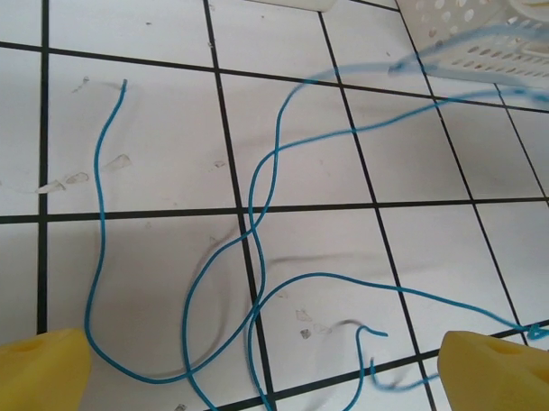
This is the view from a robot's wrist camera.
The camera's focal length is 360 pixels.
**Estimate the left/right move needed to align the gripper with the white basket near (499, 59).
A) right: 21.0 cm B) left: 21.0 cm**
A) right: 21.0 cm

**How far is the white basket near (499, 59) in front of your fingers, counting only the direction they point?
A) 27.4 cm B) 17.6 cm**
A) 27.4 cm

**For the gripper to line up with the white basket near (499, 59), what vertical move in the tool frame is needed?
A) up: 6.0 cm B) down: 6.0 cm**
A) up: 6.0 cm

